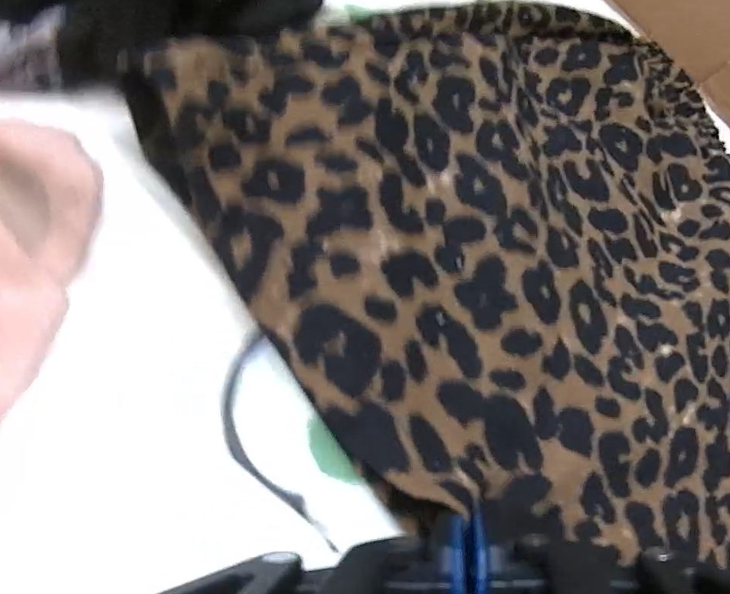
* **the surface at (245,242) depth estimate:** 17.7 centimeters
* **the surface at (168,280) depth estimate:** 17.5 centimeters
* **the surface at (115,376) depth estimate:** 15.4 centimeters
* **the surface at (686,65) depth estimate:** 48.7 centimeters
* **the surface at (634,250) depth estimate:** 25.3 centimeters
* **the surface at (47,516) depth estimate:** 12.8 centimeters
